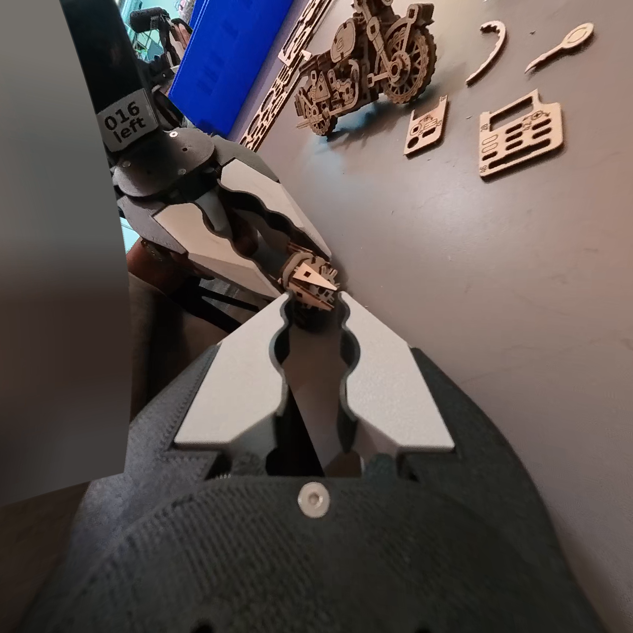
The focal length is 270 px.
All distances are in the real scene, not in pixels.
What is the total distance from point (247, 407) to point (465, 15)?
24.9 centimetres

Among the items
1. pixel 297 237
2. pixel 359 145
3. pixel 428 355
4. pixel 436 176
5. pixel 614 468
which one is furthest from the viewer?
pixel 359 145

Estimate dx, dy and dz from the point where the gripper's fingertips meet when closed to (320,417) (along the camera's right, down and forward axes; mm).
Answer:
(2, 73, 0)

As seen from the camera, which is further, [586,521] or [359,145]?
[359,145]

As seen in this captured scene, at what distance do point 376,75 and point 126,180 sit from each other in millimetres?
179

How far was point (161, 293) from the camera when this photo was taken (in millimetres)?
306

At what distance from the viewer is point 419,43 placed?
5.81 inches

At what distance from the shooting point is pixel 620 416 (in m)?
0.07

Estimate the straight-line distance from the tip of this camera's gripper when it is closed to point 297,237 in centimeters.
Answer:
4.1

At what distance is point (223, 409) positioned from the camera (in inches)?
2.80

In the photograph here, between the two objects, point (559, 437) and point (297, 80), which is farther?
point (297, 80)

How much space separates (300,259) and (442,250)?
0.251ft

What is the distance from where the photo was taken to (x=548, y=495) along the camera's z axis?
0.263 ft

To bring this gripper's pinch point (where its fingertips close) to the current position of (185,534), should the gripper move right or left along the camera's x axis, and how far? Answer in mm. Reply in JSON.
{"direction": "left", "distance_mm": 22}

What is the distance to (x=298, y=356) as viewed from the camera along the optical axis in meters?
0.18

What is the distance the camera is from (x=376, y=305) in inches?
5.81

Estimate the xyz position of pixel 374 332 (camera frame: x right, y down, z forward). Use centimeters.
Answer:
(2.2, 0.6, 10.1)

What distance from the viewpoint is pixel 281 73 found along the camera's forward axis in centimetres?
37.4

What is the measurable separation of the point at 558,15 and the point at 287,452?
0.26 m

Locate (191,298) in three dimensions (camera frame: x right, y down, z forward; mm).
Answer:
(-176, -25, 374)

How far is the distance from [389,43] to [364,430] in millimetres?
215

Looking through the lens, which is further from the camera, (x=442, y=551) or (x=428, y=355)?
(x=428, y=355)

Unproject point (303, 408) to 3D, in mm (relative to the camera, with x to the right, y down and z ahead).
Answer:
(-8, 57, 165)

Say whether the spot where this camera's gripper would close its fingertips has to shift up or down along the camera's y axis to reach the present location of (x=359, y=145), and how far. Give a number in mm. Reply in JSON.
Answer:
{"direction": "up", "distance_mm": 115}

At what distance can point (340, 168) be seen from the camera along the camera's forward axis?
21.1 cm

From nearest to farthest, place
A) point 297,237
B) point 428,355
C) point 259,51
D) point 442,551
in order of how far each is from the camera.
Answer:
point 442,551 < point 428,355 < point 297,237 < point 259,51

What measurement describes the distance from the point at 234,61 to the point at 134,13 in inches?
32.68
